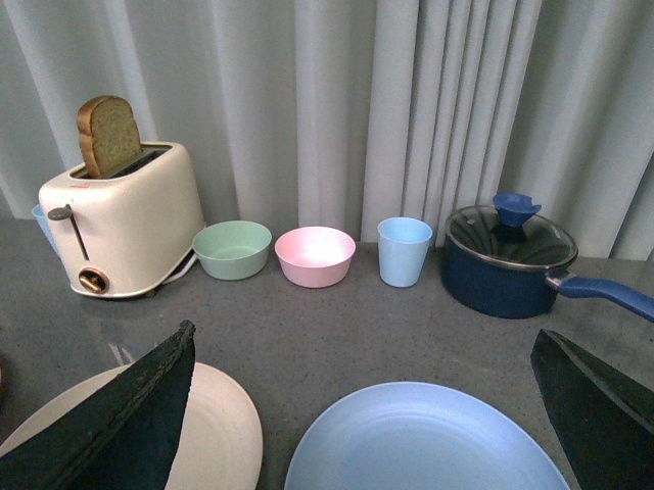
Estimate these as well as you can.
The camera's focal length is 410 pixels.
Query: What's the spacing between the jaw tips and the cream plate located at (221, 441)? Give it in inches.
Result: Distance is 12.4 inches.
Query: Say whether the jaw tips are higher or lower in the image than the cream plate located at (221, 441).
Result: In the image, the jaw tips appear higher than the cream plate located at (221, 441).
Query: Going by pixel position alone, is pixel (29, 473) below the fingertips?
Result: Yes.
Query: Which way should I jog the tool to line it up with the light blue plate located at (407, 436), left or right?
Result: Right, judging by the image.
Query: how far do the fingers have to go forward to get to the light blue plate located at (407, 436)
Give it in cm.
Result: 16.1 centimetres more.
